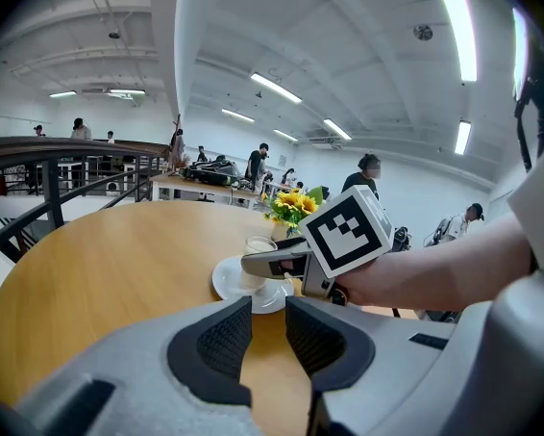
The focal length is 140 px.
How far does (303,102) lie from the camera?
3901 mm

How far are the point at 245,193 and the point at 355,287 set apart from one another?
1.365 meters

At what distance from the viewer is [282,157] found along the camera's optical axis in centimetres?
688.8

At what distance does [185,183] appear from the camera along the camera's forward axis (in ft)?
3.780

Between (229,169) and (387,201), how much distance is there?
499.2 centimetres

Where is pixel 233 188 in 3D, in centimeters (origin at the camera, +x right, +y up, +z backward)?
(-40.0, 31.0, -145.9)

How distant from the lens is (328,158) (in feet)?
18.785

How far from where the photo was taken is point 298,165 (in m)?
6.778

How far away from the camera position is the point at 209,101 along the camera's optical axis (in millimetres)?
4385

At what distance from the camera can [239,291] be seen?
0.223m

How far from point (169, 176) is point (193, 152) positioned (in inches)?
198.78

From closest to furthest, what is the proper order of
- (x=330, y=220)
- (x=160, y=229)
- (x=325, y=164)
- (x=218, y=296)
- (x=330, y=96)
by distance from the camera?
(x=330, y=220) → (x=218, y=296) → (x=160, y=229) → (x=330, y=96) → (x=325, y=164)

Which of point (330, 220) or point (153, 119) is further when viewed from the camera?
point (153, 119)

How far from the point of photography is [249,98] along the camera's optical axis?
164.06 inches

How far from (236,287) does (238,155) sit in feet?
21.822

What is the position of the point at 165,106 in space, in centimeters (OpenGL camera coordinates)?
(-398.5, 432.8, -402.8)

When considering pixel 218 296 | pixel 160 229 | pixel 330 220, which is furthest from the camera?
pixel 160 229

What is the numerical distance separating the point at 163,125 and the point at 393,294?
7.006m

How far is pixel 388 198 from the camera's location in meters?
4.030

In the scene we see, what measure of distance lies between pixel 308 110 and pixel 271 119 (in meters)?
2.075

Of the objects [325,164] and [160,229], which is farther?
[325,164]

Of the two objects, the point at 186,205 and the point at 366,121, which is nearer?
the point at 186,205

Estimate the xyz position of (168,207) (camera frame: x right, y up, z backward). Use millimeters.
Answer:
(-417, 47, -514)
